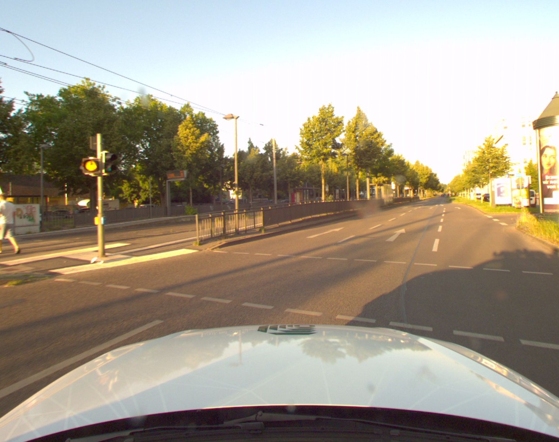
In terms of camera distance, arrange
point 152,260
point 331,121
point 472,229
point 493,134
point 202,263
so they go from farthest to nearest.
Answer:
point 493,134 > point 331,121 > point 472,229 > point 152,260 > point 202,263

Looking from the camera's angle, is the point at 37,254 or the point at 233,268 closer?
the point at 233,268

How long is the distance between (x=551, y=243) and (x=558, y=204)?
14.9ft

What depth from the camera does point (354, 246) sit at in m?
11.0

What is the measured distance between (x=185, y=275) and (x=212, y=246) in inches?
149

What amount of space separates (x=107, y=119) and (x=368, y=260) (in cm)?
3366

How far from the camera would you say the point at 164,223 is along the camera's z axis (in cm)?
2276

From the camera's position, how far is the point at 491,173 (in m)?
36.5

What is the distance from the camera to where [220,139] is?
5137cm

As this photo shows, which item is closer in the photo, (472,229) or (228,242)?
(228,242)

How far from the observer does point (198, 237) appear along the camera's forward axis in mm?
13045

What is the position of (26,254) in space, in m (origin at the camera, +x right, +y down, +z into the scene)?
(-7.29, 0.94, 10.29)

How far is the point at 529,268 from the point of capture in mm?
7514

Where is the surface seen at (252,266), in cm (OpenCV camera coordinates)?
(-61, 100, 807)

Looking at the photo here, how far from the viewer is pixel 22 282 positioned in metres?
6.85

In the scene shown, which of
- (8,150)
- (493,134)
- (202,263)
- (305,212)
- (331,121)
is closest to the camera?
(202,263)

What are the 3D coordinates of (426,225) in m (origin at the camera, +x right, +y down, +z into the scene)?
(7.82, 0.18, 18.72)

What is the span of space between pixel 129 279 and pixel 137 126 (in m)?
41.0

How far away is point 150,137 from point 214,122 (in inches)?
487

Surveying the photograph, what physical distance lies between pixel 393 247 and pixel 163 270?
6.69 m

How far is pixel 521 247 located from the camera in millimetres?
10444

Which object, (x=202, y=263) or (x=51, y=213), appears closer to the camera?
(x=202, y=263)

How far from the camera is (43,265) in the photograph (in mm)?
8478
